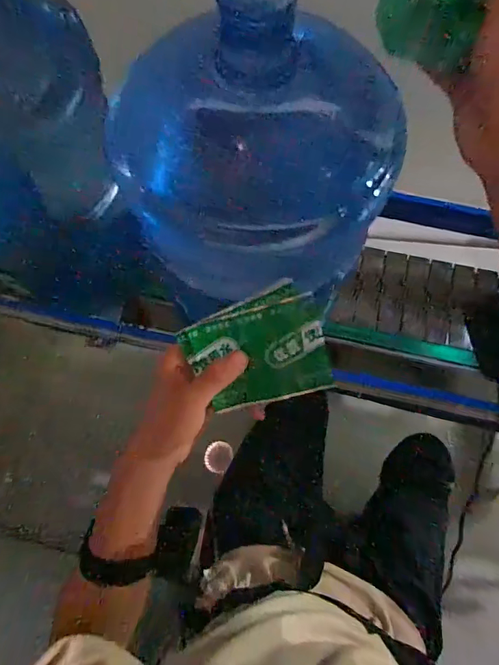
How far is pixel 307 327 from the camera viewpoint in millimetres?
317

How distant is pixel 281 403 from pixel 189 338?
1.380ft

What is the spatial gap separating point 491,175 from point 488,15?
0.09m

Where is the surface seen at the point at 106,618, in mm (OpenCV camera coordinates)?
(-130, 259, 374)

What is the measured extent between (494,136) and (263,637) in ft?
1.45

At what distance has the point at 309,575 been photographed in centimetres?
56.8

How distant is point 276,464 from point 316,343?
42.4 centimetres

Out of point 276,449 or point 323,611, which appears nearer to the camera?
point 323,611

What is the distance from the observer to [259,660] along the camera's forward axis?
1.091 ft

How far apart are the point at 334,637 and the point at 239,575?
19.9 centimetres

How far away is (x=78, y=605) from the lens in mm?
359

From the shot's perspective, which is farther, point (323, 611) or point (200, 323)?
point (323, 611)

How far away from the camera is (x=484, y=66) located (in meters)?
0.26

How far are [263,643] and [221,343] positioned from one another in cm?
26.8

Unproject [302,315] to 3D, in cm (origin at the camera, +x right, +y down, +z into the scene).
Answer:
(4.1, -1.3, 31.5)

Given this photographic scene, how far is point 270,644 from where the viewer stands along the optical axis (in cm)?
35.9

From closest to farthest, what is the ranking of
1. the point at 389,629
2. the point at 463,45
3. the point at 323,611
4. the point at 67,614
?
the point at 463,45 < the point at 67,614 < the point at 323,611 < the point at 389,629

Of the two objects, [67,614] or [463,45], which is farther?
[67,614]

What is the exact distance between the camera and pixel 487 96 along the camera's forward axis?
0.879ft

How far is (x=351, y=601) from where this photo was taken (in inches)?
22.32

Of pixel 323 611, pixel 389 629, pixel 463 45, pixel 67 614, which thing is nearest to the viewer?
pixel 463 45

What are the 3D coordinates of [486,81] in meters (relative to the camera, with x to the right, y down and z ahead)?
(0.152, -0.162, 0.265)

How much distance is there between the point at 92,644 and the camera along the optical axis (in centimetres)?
32.9
